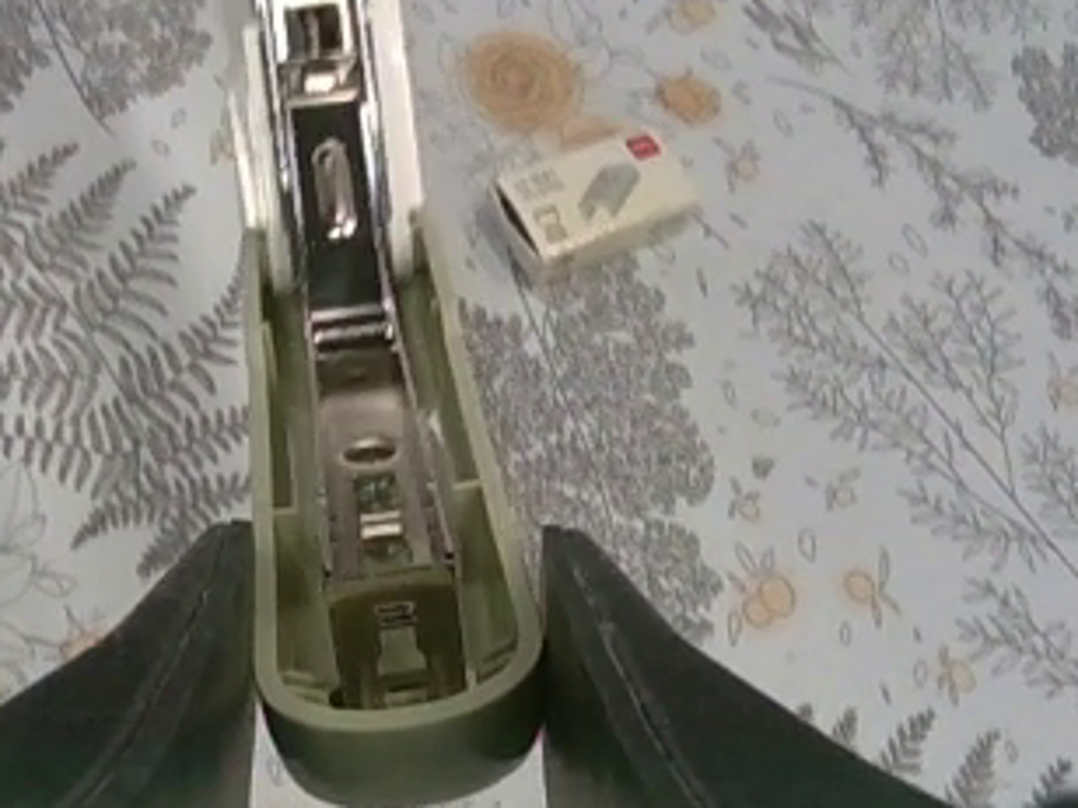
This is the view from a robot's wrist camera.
Q: Give me the depth of the small beige staple box.
A: Approximately 39.5 cm.
Q: Before the grasp: does the small beige staple box fit within a 2 cm grip aperture?
A: no
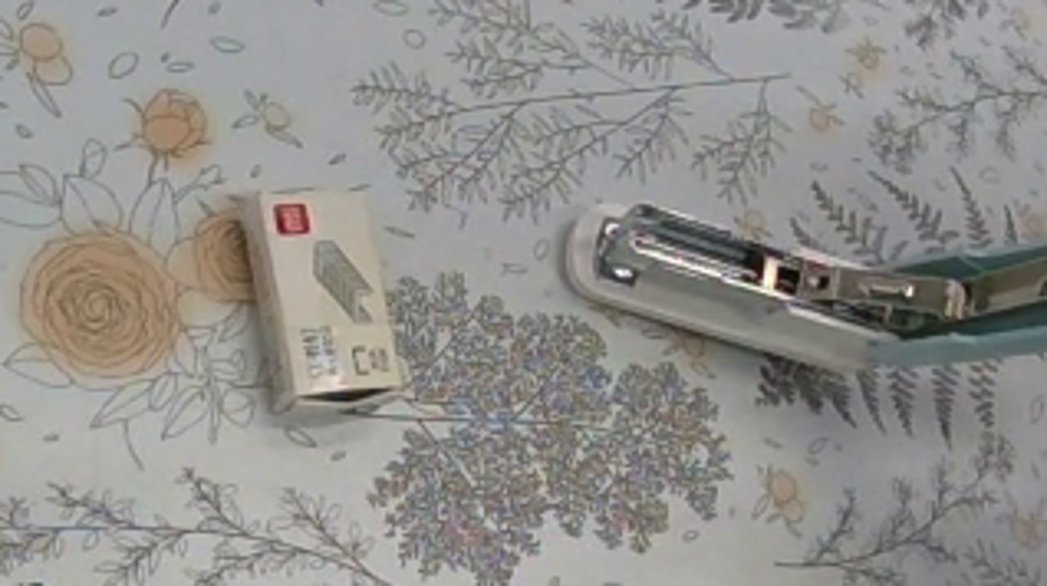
Q: Give me the depth of the small beige staple box.
A: Approximately 32.8 cm.
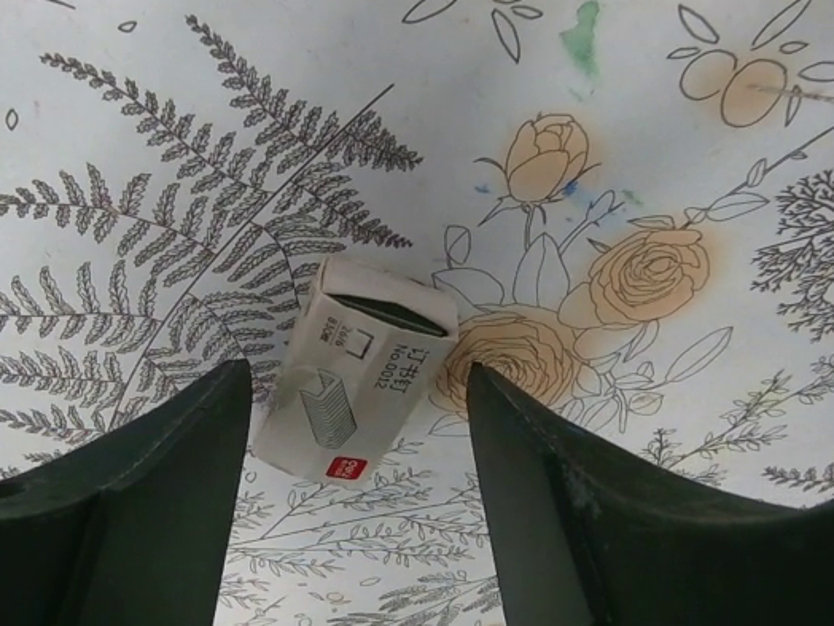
Q: Give me the depth of the small beige staple box.
A: Approximately 13.0 cm.
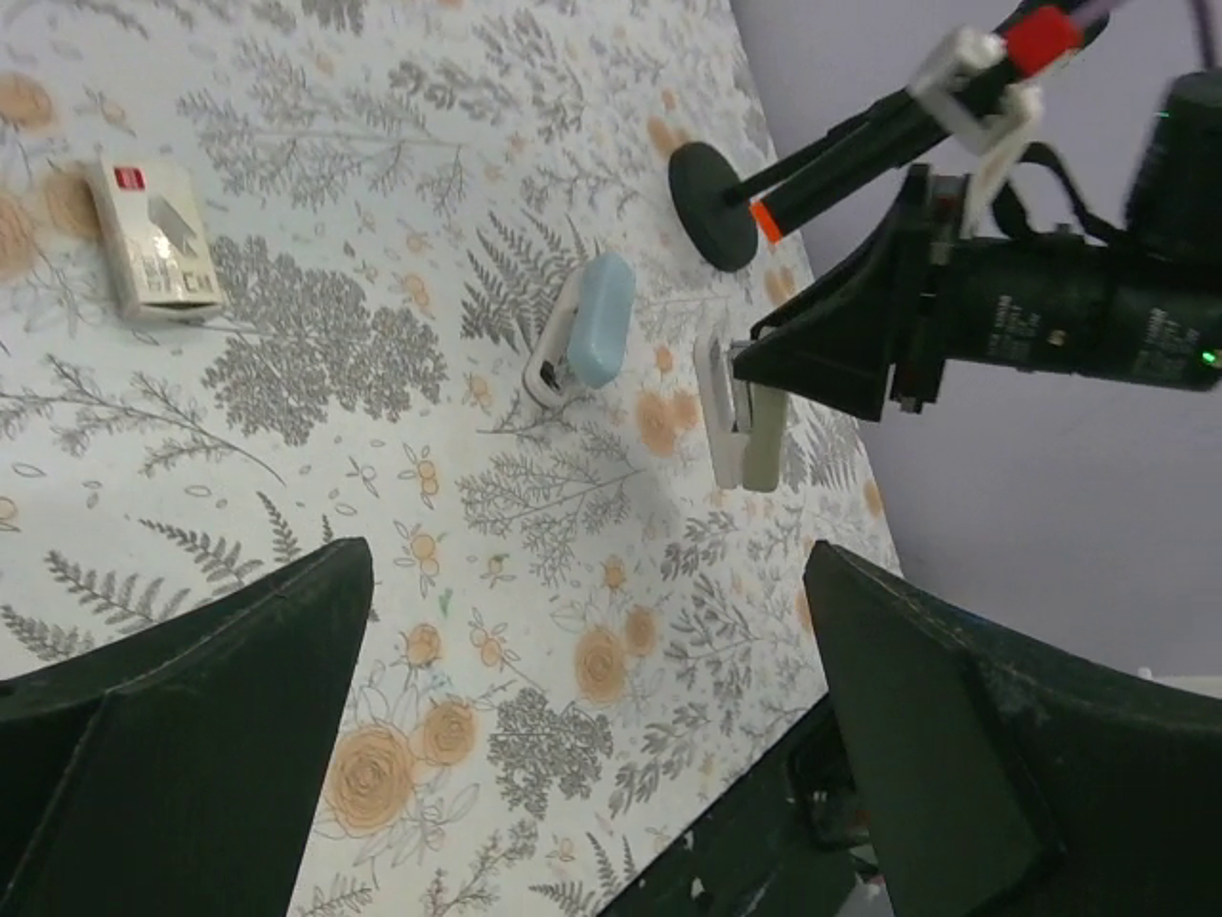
Q: Give me the depth of the stapler at column 579, row 352.
A: Approximately 39.2 cm.
